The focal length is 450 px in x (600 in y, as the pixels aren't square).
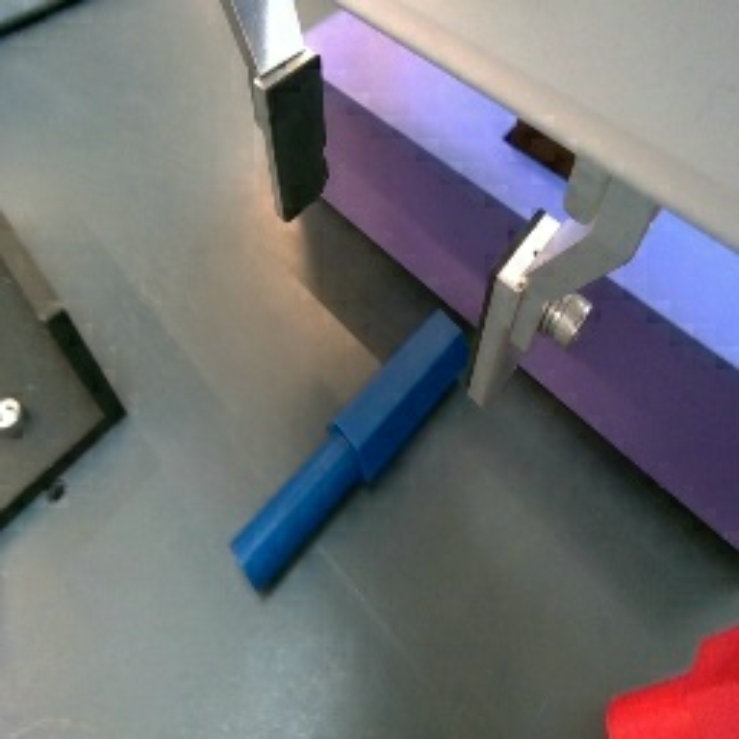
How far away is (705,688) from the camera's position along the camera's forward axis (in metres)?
0.092

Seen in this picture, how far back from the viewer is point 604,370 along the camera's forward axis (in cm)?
15.2

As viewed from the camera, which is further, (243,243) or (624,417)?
(243,243)

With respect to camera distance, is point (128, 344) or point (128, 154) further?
point (128, 154)

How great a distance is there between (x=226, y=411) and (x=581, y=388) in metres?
0.134

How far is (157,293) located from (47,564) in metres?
0.094

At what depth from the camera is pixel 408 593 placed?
14.8cm

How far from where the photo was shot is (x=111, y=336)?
0.637ft

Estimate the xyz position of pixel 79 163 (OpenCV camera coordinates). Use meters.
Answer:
(-0.156, -0.086, 0.247)

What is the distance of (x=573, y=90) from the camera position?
0.062 m

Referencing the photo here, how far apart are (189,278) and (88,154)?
0.102 meters

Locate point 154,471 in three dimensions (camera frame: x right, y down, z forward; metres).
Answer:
(-0.077, 0.029, 0.166)

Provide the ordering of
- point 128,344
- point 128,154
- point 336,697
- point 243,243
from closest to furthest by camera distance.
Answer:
point 336,697
point 128,344
point 243,243
point 128,154

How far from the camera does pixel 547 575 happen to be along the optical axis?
0.150 metres

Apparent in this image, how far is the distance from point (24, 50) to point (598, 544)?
396 millimetres

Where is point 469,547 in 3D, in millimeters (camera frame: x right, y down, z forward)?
(37, 46, 154)

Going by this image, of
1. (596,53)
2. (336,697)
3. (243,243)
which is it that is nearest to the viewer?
(596,53)

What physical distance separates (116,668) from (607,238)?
0.160m

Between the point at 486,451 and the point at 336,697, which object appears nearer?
the point at 336,697

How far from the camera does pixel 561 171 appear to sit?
156 millimetres

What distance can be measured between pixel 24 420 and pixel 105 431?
0.029 m

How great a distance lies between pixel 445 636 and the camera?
14.2 centimetres

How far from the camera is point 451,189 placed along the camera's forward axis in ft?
0.538
